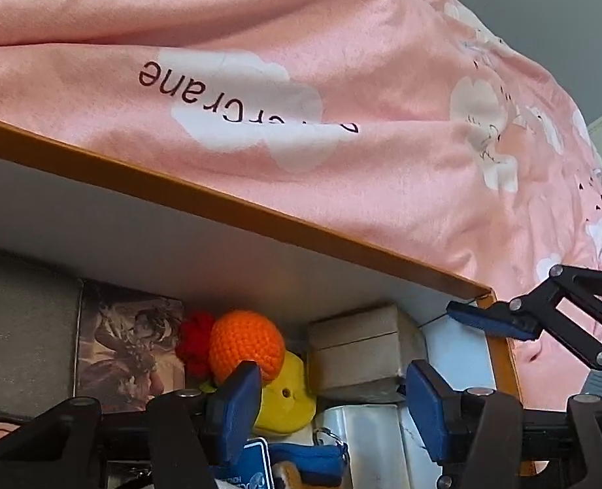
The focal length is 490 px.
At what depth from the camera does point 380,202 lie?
372 millimetres

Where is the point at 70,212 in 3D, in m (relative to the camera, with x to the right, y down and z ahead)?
(-0.090, -0.013, 0.175)

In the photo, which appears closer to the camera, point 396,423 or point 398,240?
point 396,423

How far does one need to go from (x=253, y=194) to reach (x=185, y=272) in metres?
0.111

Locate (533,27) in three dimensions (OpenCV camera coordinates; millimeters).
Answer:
(1009, -974, 1826)

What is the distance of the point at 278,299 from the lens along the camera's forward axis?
25.9 cm

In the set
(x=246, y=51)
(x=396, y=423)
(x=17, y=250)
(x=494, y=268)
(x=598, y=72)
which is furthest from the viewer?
(x=598, y=72)

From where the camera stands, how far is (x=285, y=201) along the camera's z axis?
1.090 feet

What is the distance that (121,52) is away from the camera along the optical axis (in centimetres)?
28.0

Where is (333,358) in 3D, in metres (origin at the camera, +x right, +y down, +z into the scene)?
(0.019, 0.068, 0.286)

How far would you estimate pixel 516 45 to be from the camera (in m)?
1.913

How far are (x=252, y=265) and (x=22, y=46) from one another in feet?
0.619

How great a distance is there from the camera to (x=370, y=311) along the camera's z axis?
285 mm

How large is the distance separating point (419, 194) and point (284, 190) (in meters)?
0.125

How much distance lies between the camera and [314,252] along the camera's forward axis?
8.62 inches

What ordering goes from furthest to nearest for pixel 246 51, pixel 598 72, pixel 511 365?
pixel 598 72
pixel 246 51
pixel 511 365

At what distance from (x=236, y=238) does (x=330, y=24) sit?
26.4 centimetres

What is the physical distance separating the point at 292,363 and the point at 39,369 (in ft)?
0.479

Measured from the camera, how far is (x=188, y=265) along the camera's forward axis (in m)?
0.219

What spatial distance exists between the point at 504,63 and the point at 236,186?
0.940 meters

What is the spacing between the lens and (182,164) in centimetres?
29.7

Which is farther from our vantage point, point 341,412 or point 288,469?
point 341,412

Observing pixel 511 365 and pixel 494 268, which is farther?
pixel 494 268
